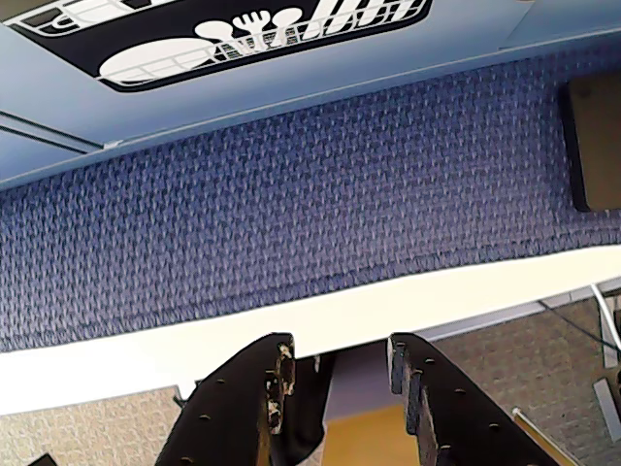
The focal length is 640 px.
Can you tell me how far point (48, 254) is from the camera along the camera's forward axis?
13.49 inches
